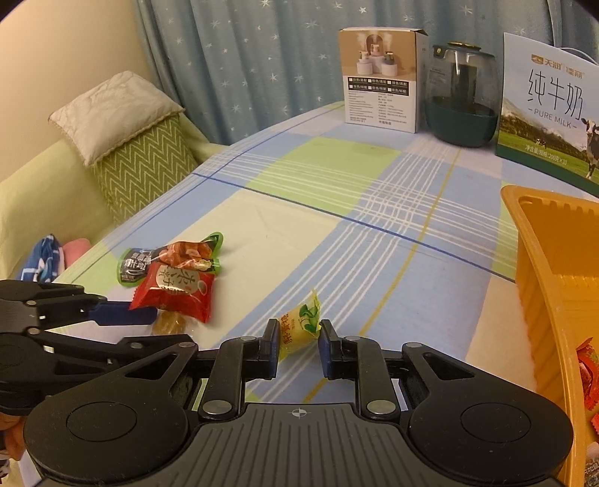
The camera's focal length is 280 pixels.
- Give me the depth of the spot at (161, 184).
A. 91 cm
B. 186 cm
C. 45 cm
- A. 91 cm
- Looking at this photo, is the green zigzag cushion at (142, 169) farther from the camera than the yellow-green candy at (301, 322)?
A. No
B. Yes
- B. Yes
- Identify the one closer to the camera: the spot at (482, 264) or the spot at (200, 32).
A. the spot at (200, 32)
B. the spot at (482, 264)
- B. the spot at (482, 264)
- How much farther off is the spot at (194, 37) than the spot at (373, 465)?
A. 150 cm
B. 79 cm
- B. 79 cm
- Which would the camera see as farther away: the spot at (286, 303) or the spot at (279, 110)?
A. the spot at (279, 110)
B. the spot at (286, 303)
- A. the spot at (279, 110)
